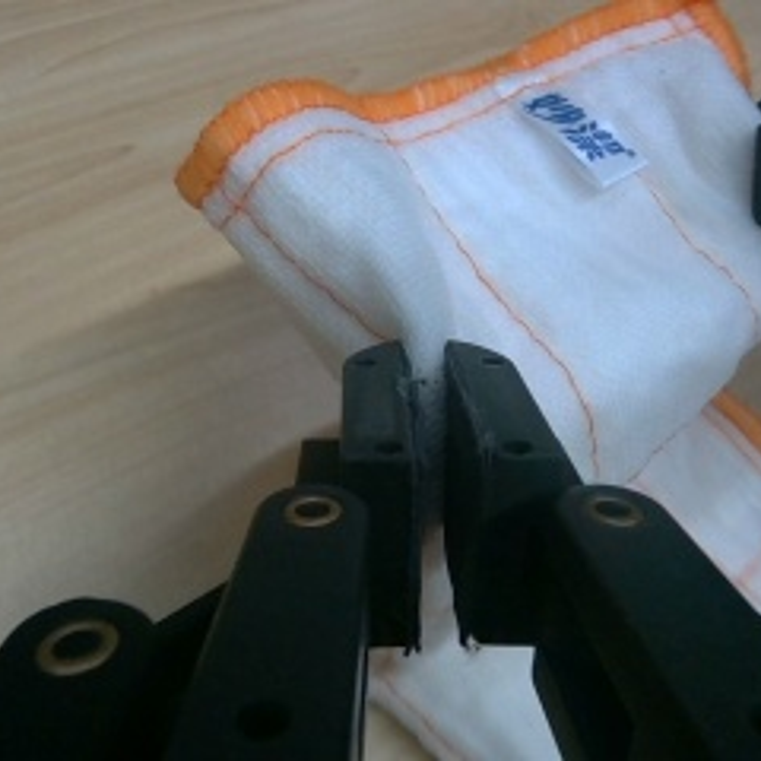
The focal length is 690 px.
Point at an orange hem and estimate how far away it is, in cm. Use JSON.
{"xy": [280, 99], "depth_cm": 9.8}
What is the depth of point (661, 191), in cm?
13.4
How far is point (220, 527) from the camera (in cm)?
16.8
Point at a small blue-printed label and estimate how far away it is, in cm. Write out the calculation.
Position in the image: (553, 109)
Endpoints: (536, 92), (625, 173)
Span in pixels = sqrt((625 - 536)^2 + (173 - 92)^2) = 120 px
True span: about 2.5 cm
Distance from the camera = focal length * true span / span in pixels = 690 * 2.5 / 120 = 14.4 cm
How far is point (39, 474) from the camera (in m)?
0.167
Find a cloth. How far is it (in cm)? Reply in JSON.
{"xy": [499, 207], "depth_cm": 12.2}
